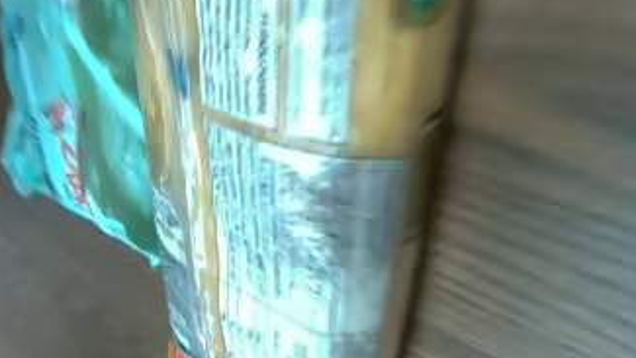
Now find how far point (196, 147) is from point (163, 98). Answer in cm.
1.3
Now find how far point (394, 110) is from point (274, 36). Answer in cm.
2.6
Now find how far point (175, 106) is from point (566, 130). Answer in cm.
8.2
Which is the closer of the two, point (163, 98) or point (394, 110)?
point (394, 110)
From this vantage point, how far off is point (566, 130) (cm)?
12.0
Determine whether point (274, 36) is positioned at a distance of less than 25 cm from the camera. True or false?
true
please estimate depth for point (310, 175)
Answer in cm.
12.8
